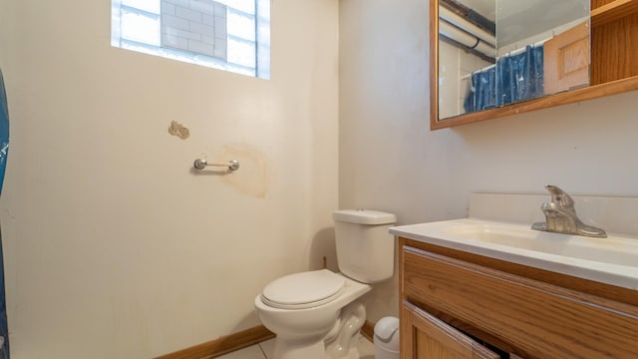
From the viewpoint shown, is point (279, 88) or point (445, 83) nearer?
point (445, 83)

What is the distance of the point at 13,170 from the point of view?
100 centimetres

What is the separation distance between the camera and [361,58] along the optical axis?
63.1 inches

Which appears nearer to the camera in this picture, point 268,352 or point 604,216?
point 604,216

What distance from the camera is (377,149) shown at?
4.85 ft

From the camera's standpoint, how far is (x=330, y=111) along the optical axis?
178 centimetres

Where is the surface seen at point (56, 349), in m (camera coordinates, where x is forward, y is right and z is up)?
(1.05, -1.09, -0.70)

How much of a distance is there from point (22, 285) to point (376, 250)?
1.48m

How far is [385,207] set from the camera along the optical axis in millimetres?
1420

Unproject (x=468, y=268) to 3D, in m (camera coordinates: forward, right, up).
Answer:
(0.60, 0.35, -0.21)

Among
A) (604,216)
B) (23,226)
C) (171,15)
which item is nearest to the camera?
(604,216)

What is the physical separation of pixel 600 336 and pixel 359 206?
1.22 metres

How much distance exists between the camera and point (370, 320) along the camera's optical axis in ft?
4.92

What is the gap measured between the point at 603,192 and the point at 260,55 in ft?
5.51

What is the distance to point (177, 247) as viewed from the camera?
129 cm

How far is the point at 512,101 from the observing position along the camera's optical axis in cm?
87

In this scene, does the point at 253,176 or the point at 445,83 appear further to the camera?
the point at 253,176

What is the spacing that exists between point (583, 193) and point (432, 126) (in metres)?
0.53

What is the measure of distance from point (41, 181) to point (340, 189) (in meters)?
1.49

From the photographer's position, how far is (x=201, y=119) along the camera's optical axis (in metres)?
1.34

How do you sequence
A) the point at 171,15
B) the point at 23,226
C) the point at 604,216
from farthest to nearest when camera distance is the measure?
the point at 171,15
the point at 23,226
the point at 604,216

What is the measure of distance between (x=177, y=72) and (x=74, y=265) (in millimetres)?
987

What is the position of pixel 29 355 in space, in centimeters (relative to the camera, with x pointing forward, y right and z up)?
(101, -115, -70)
